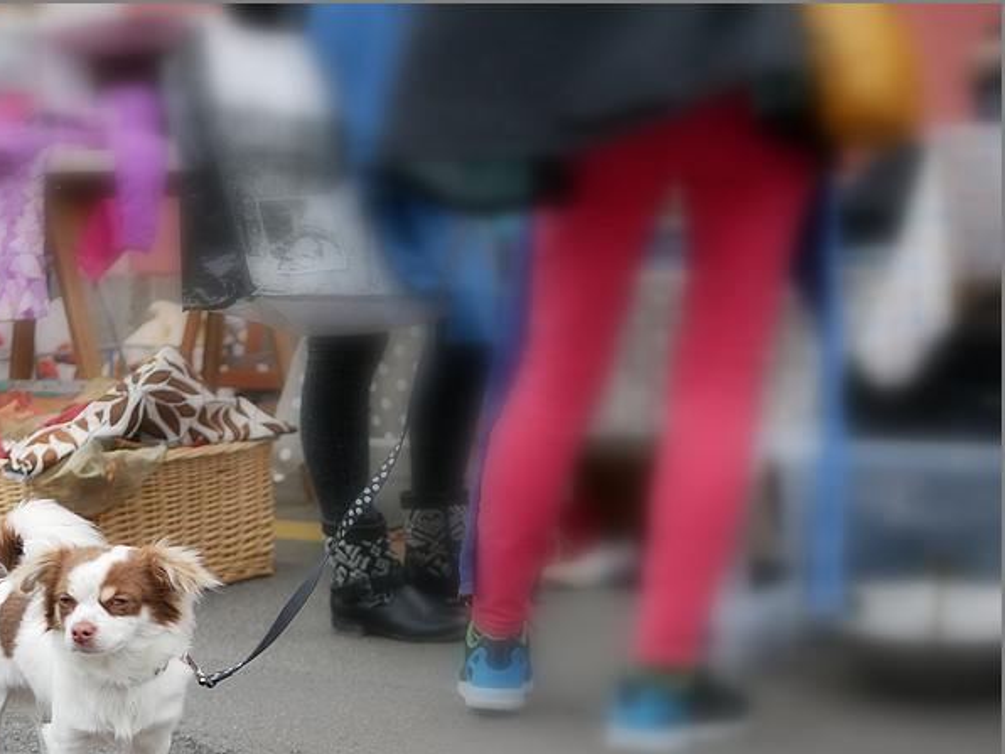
Which is more close to camera, the pink garment at (x=705, y=361) or the black leash at (x=311, y=577)?
=> the pink garment
How far does the camera sit from the black rain boot at (x=383, y=592)? Roughly is fine.
=> approx. 413 cm
Checking: how far is the pink garment at (x=705, y=361) from the black rain boot at (x=383, y=592)? Roughly is fine.
=> approx. 136 cm
Compute the depth of the blue and black sneaker at (x=673, y=712) in camera coordinates. Roughly is fine.
=> approx. 301 cm
Checking: how far is the surface at (x=545, y=16) from my camera right now? Roughly is fine.
=> approx. 283 cm
What's the distance from my viewpoint to the surface at (x=838, y=167)? Roughly is fine.
=> approx. 273 cm
What's the camera depth reading for the surface at (x=955, y=641)? Roughly is fine.
=> approx. 282 cm
Give me the depth of the surface at (x=884, y=7). Roughly is fine.
=> approx. 273 cm
